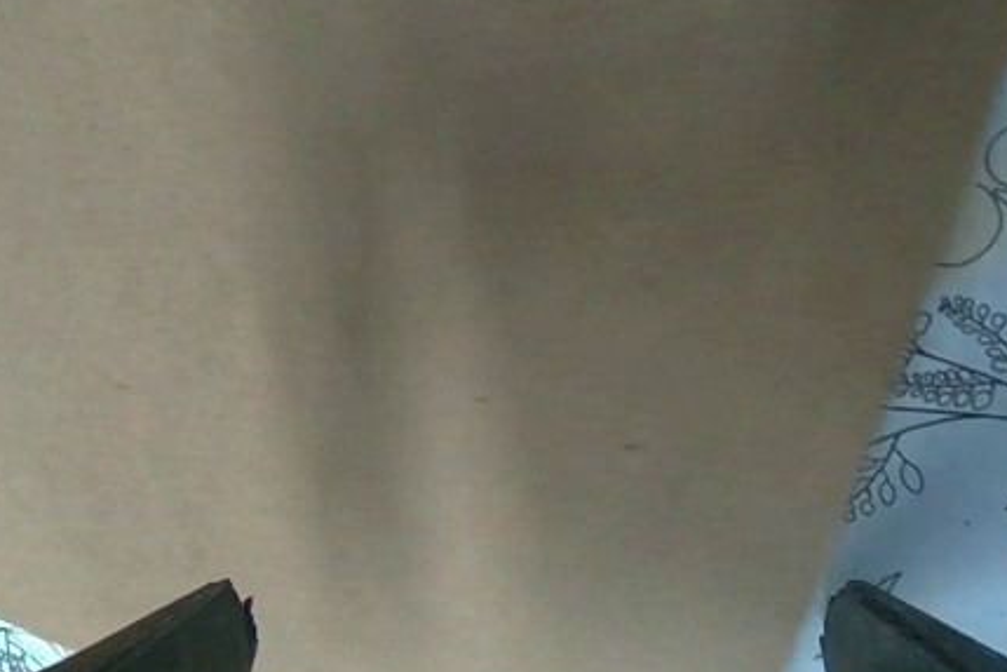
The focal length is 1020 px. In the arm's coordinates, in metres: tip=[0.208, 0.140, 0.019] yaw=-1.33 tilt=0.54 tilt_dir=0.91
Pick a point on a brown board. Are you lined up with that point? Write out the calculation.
Brown board: at (327, 257)
Going straight down, the gripper lands at: (573, 549)
Gap right in the image ≈ -0.039 m
Gap up in the image ≈ 0.045 m
Image right, in the arm's axes = (cos(yaw), sin(yaw)) = (cos(-1.33), sin(-1.33)) = (0.238, -0.971)
Image up, in the arm's axes = (-sin(yaw), cos(yaw)) = (0.971, 0.238)
Move = gap right * image right + gap up * image up = -0.039 * (0.238, -0.971) + 0.045 * (0.971, 0.238) = (0.034, 0.049) m
New position = tip + move = (0.208, 0.140) + (0.034, 0.049) = (0.242, 0.189) m
Distance to move = sqrt(0.034^2 + 0.049^2) = 0.060 m
Lined up (within 0.02 m)? 0.060 >= 0.02, so no
